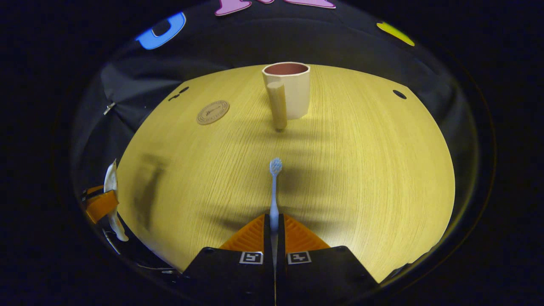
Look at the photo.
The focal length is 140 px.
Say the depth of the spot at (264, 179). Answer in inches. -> 7.5 inches
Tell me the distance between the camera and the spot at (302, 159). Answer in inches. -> 7.7 inches
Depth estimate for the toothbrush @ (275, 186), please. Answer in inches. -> 6.7 inches
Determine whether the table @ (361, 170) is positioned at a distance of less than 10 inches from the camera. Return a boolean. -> true
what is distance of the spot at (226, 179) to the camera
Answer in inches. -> 7.8 inches
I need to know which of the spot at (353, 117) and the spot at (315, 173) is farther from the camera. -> the spot at (353, 117)
